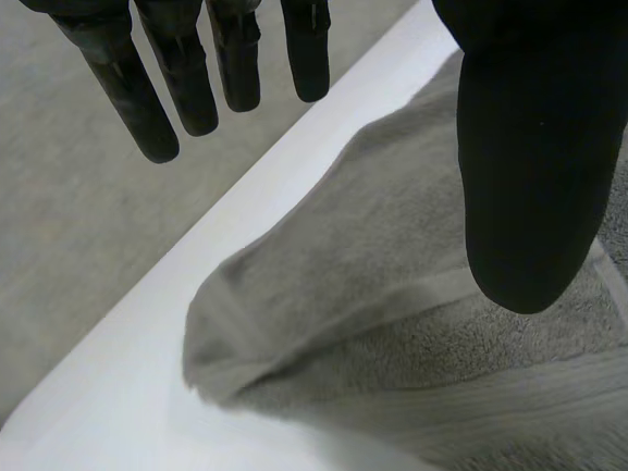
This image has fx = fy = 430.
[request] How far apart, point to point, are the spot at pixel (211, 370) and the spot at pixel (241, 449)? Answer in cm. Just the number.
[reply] 9.6
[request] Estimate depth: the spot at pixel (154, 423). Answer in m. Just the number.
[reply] 0.379
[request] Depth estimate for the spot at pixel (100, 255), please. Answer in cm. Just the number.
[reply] 63.0
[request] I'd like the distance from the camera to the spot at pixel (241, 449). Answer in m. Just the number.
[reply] 0.296
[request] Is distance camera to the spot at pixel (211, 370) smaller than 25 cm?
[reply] No
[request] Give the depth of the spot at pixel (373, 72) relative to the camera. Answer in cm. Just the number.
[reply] 67.1
